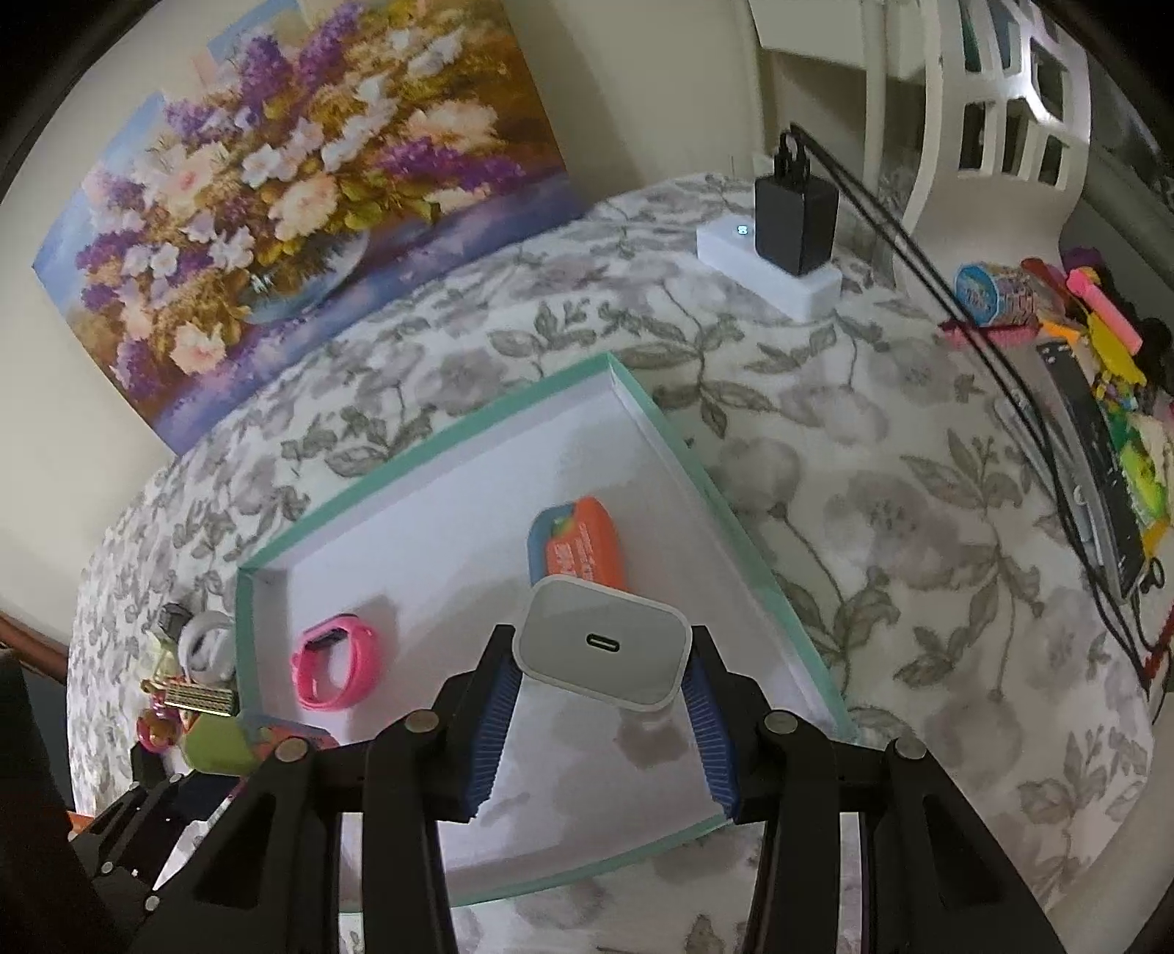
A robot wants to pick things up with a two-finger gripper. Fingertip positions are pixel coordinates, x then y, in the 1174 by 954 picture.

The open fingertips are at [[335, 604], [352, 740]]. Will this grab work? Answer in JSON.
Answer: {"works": true}

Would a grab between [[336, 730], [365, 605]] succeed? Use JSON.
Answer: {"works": true}

